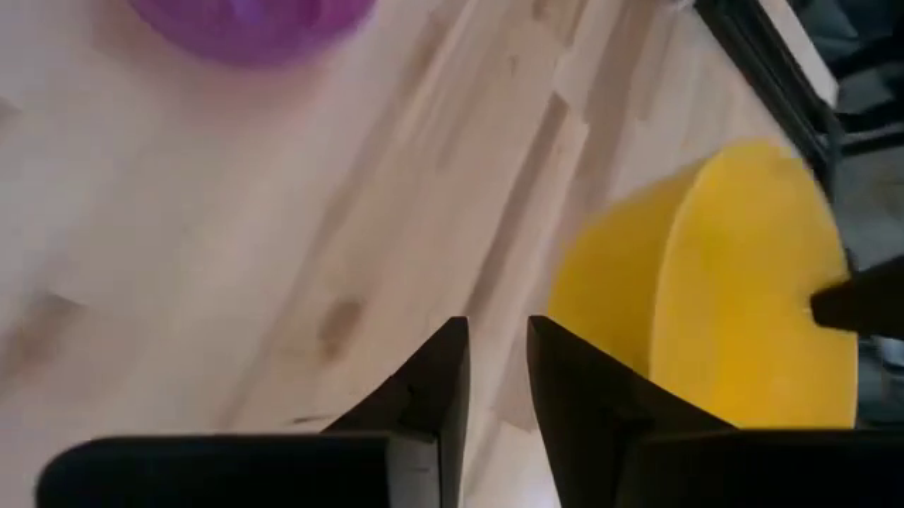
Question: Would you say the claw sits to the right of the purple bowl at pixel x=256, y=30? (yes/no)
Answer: Yes

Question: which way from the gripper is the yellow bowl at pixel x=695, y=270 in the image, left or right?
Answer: right

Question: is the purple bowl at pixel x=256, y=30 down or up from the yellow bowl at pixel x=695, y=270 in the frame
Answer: up

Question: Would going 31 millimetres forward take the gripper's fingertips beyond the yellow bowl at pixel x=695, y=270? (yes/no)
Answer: No

